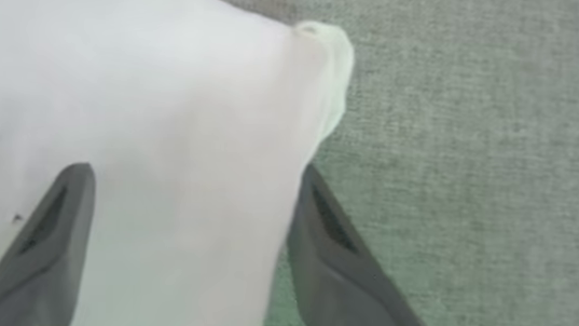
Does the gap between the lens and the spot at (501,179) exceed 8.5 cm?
yes
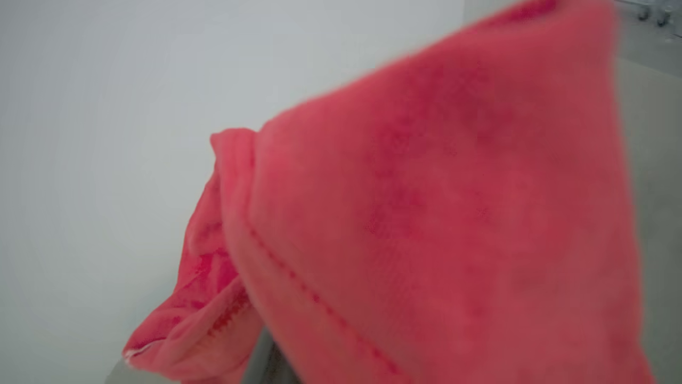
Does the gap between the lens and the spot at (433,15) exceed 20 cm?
yes
